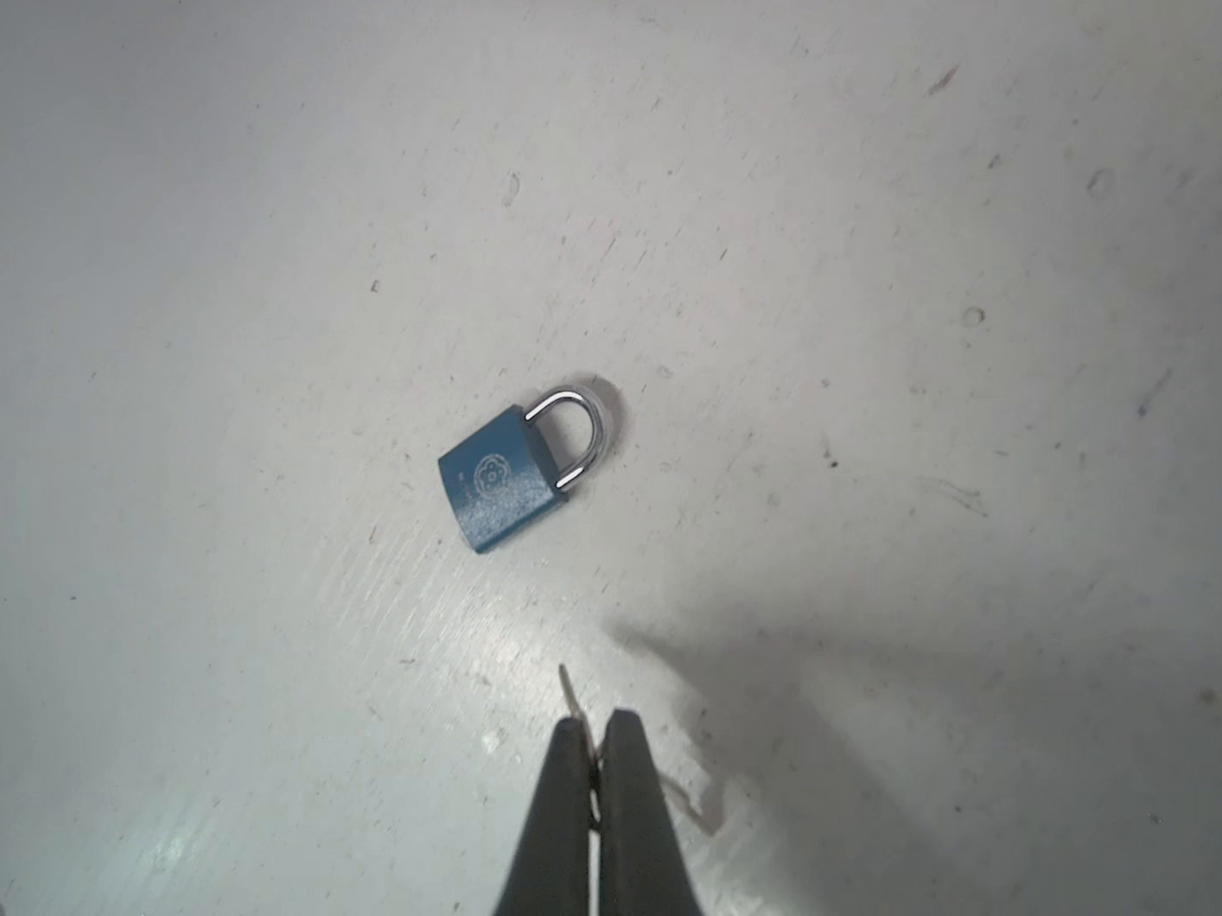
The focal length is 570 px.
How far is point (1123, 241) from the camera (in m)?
0.100
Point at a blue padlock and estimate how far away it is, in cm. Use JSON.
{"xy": [502, 478], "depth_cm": 13.1}
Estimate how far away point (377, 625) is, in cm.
14.8
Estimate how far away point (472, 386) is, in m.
0.146
